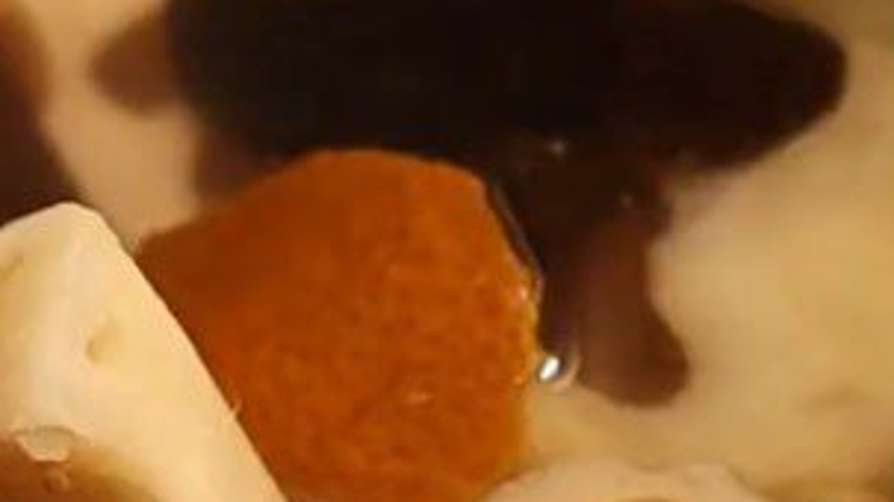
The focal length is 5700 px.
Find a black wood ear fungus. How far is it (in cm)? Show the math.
Position in the image: (476, 39)
Edges: (175, 4), (842, 87)
Span in pixels = √((842 - 175)² + (87 - 4)²) = 672 px
Real span ≈ 3.3 cm
Distance from the camera = focal length × real span / span in pixels = 5700 × 3.3 / 672 = 28.0 cm
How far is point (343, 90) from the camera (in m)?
0.277
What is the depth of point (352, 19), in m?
0.280
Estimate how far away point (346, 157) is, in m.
0.272
